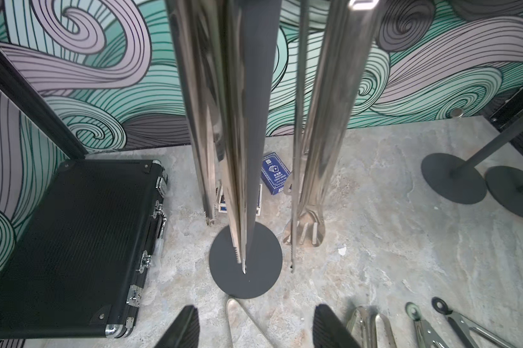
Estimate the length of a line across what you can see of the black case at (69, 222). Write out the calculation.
Real span ≈ 32.2 cm
Opposite edges: (68, 337), (70, 160)
Span in the image = √((70 − 68)² + (337 − 160)²) = 177 px
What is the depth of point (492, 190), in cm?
49.9
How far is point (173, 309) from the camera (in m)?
0.380
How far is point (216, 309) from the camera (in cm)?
38.0
